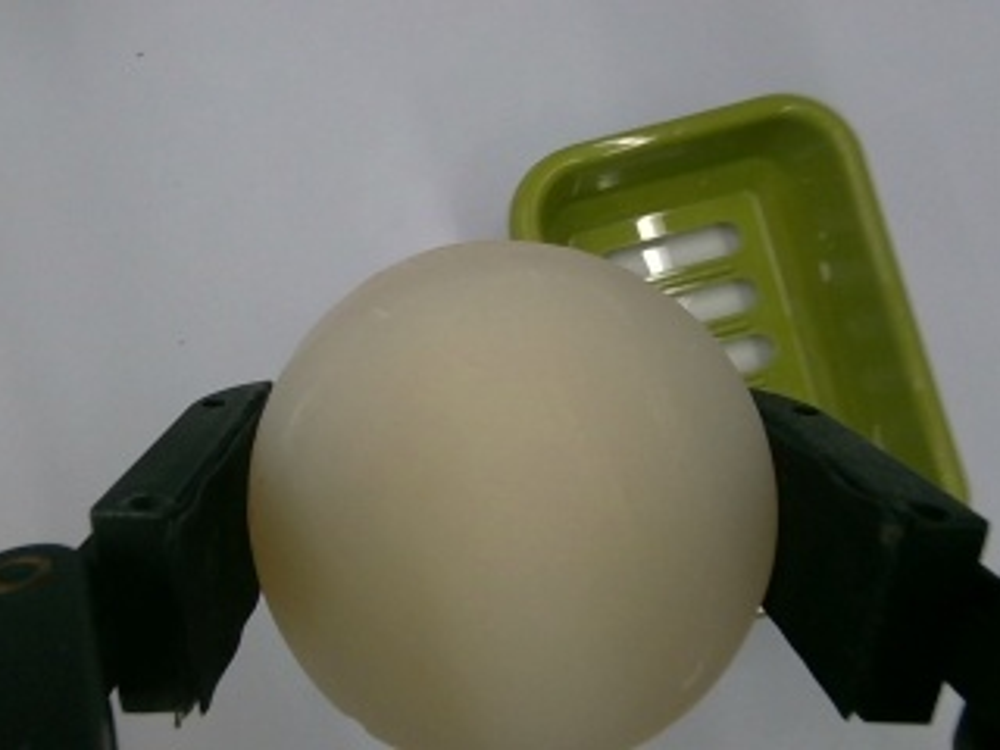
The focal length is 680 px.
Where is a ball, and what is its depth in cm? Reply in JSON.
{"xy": [510, 501], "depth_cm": 6.9}
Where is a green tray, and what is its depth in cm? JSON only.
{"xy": [720, 198], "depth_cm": 20.0}
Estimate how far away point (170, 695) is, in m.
0.068
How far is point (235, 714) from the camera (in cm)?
20.4
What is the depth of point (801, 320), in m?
0.197
